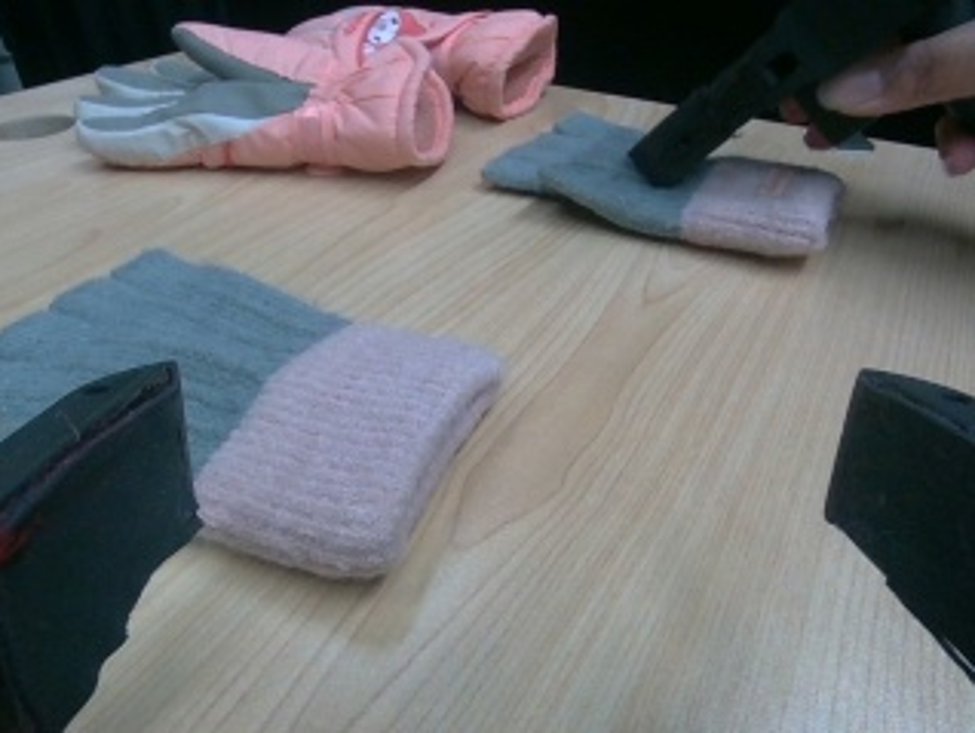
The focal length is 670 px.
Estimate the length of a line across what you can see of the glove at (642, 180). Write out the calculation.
True size: about 15.3 cm
Opposite edges: (513, 149), (829, 226)
Apparent size = sqrt((829 - 513)^2 + (226 - 149)^2) = 325 px
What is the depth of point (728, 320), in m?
0.234
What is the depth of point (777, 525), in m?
0.162
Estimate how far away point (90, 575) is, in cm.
7.0
